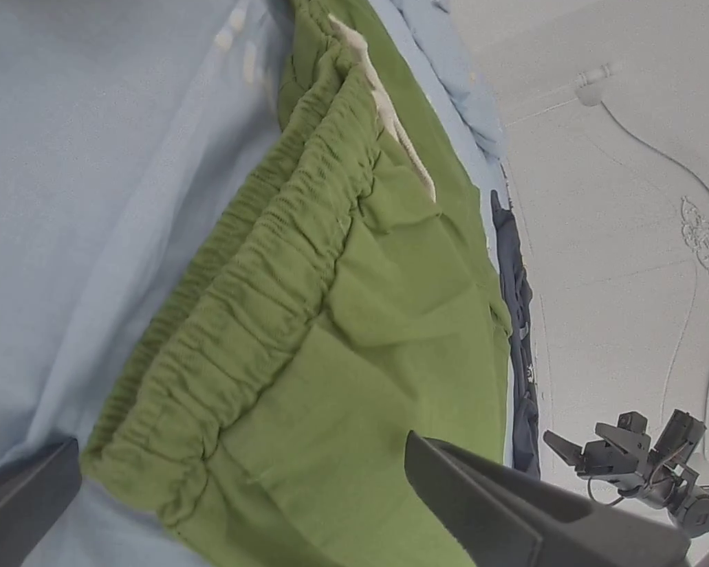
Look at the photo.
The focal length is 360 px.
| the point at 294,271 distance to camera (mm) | 100 |
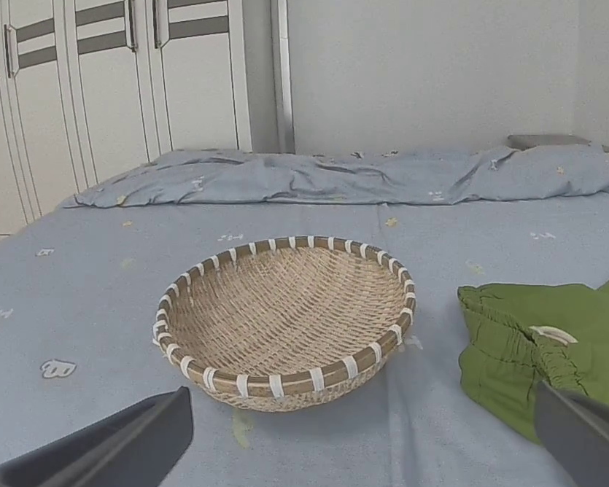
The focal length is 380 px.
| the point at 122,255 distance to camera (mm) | 704 |
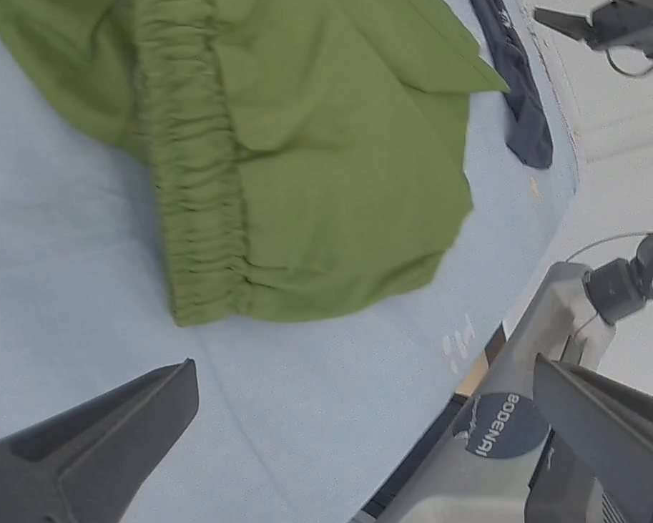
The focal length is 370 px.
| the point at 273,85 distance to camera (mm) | 128 |
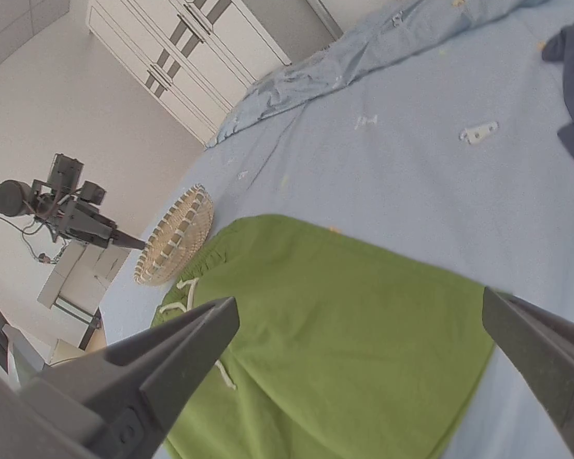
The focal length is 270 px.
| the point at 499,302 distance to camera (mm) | 74 |
